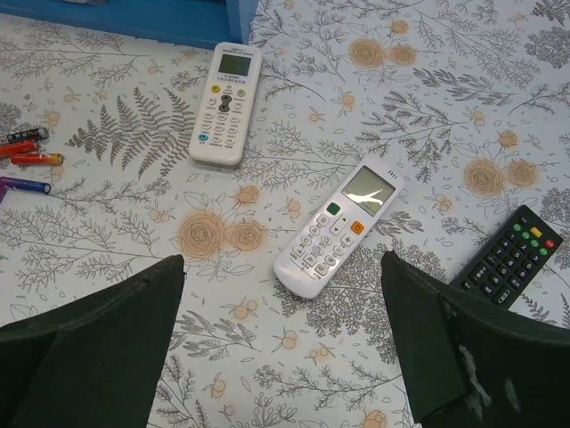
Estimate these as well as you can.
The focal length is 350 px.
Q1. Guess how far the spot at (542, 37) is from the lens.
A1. 40.1 centimeters

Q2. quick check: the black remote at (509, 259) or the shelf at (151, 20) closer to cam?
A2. the black remote

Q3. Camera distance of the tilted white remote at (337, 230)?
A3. 30.1 centimeters

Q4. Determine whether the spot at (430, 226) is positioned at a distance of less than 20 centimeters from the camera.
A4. no

